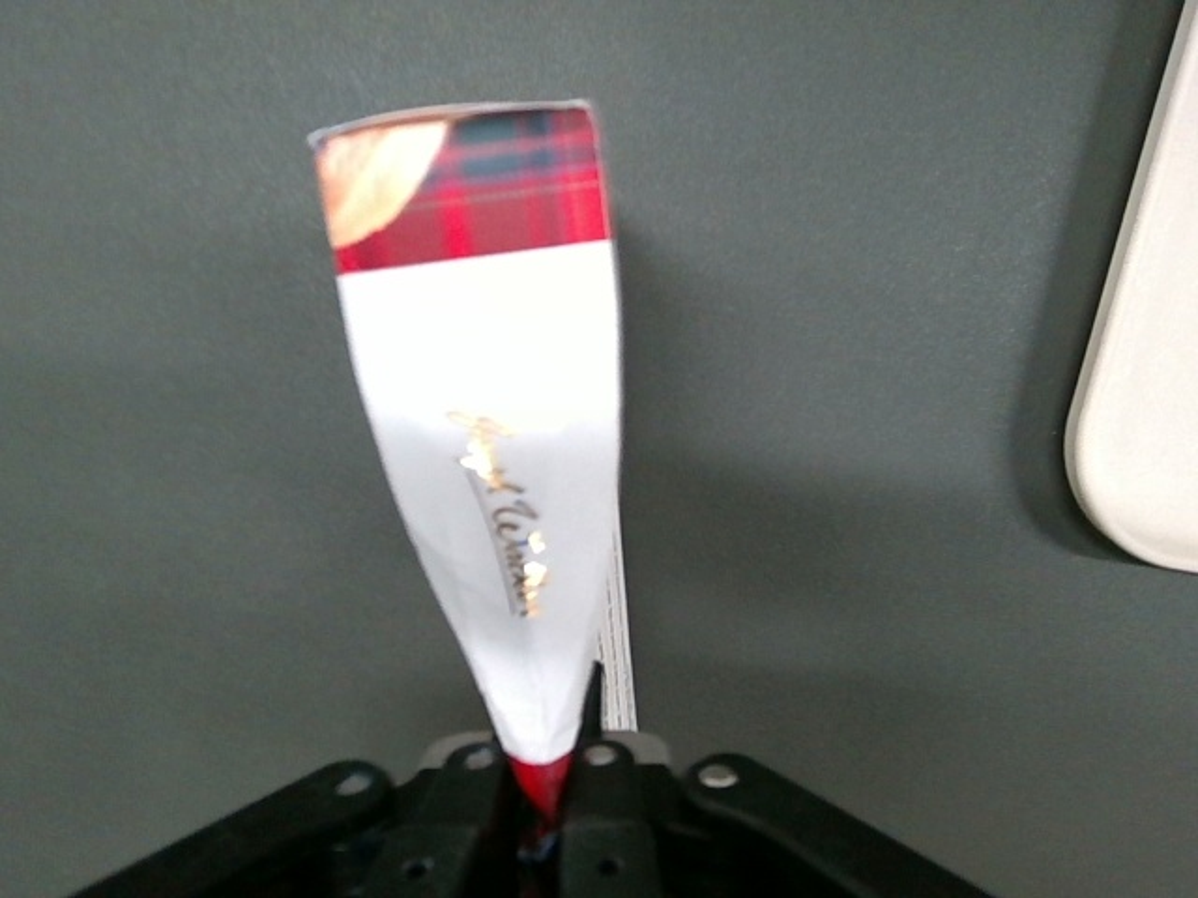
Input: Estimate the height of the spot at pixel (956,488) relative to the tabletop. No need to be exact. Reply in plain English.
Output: Its height is 0.00 m.
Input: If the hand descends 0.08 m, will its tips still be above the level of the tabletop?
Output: no
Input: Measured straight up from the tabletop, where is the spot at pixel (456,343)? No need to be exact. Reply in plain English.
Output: It's 0.09 m up.
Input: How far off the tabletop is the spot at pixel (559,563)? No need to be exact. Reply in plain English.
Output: It's 0.08 m up.
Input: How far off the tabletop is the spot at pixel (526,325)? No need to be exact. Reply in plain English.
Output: It's 0.09 m up.
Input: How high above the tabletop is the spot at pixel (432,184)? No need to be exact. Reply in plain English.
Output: It's 0.09 m up.
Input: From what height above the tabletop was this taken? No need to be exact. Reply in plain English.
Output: The camera is at 0.19 m.
